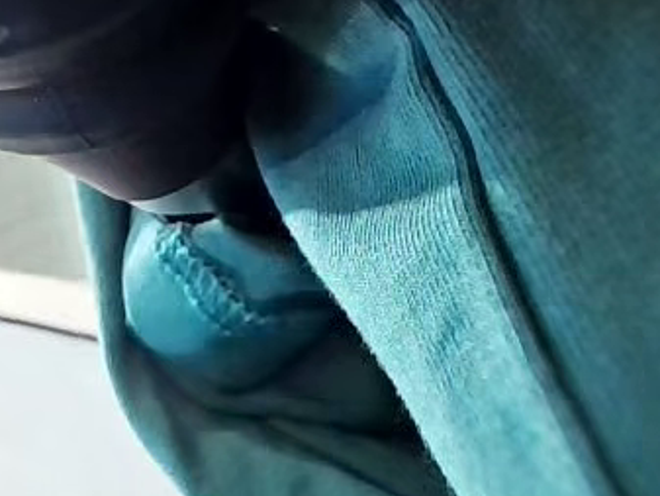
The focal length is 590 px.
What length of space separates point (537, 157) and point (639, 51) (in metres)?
0.017

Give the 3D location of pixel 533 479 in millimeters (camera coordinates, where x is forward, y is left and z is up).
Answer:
(68, -21, -24)

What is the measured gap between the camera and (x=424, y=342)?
0.072 meters

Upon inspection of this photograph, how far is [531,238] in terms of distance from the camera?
0.065 meters

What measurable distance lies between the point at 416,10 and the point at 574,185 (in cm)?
2.5

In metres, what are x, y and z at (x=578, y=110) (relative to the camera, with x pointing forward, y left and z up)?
(0.067, -0.026, 0.015)

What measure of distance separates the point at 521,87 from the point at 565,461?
3.9cm

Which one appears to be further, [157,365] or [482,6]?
[157,365]

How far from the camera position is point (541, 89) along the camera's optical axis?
0.218 ft

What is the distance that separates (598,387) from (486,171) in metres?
0.024

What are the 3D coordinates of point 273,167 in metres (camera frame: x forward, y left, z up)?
(0.078, 0.008, 0.011)

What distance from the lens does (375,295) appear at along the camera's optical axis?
74 mm

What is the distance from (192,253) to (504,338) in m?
0.057

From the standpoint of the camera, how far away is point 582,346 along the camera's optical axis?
0.213 ft

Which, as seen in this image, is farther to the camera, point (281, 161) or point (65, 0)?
point (281, 161)

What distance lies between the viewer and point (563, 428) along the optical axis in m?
0.065

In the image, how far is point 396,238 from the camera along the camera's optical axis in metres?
0.071

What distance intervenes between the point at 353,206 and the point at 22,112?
40 millimetres

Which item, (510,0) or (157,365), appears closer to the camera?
(510,0)

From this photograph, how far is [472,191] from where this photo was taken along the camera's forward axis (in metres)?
0.066

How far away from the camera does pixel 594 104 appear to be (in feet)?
0.221
